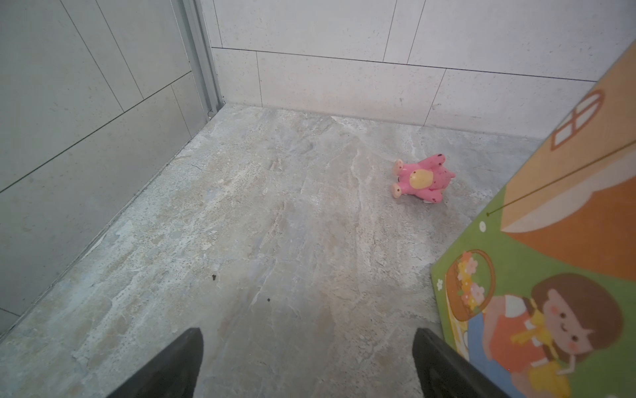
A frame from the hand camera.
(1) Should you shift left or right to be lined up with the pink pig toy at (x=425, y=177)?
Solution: right
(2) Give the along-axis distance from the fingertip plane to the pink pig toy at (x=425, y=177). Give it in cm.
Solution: around 15.8 cm
